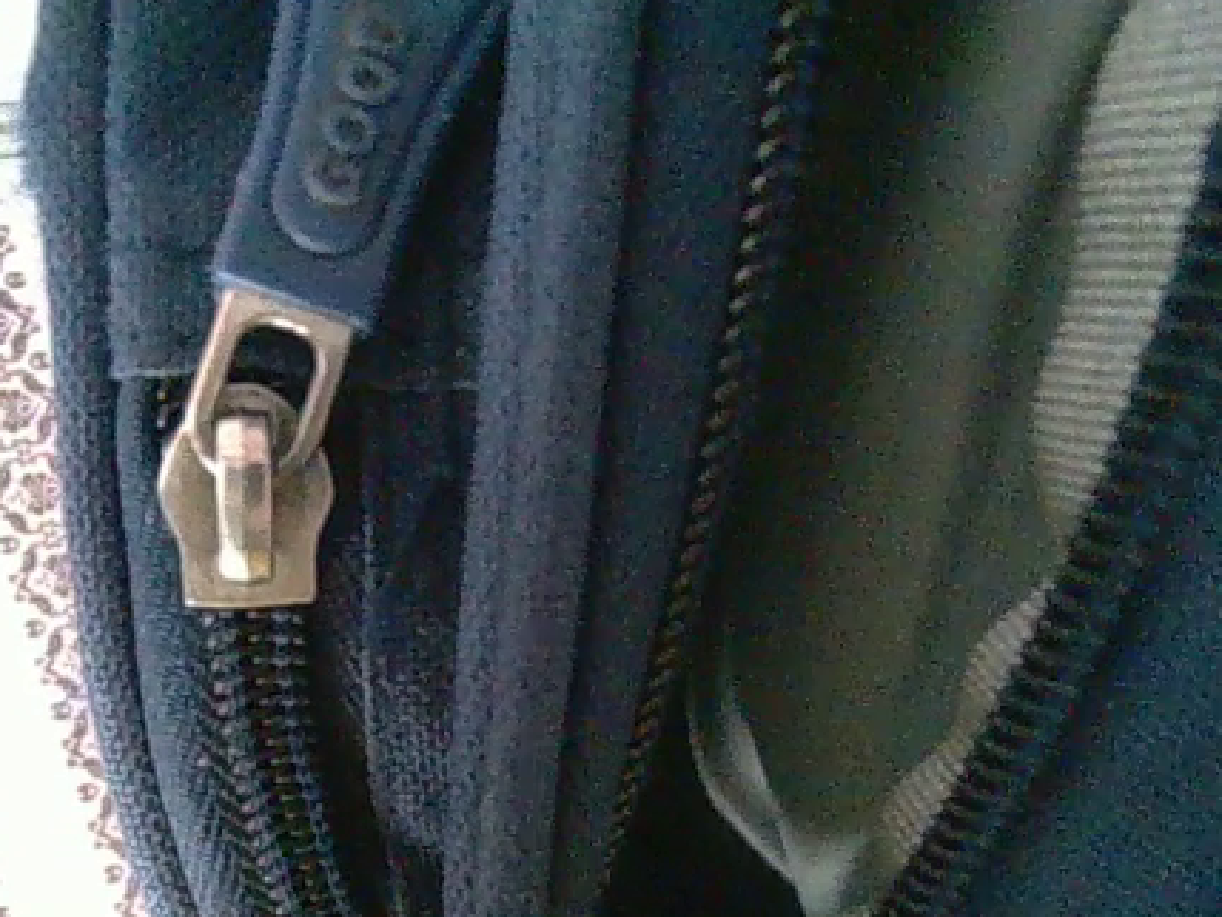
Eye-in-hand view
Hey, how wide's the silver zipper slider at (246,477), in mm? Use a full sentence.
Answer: A grasp on the silver zipper slider at (246,477) requires a jaw opening of about 11 millimeters.
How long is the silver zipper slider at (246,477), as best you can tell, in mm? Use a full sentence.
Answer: Based on the photo, the length of the silver zipper slider at (246,477) is estimated at 22 millimeters.
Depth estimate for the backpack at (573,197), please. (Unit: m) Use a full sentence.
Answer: The backpack at (573,197) lies at roughly 0.060 meters from the camera.
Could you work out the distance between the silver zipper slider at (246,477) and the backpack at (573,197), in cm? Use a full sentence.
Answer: The Euclidean distance from the silver zipper slider at (246,477) to the backpack at (573,197) measures 3.1 centimeters.
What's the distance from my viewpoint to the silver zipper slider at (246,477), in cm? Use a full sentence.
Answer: The silver zipper slider at (246,477) is at a depth of 7.9 centimeters.
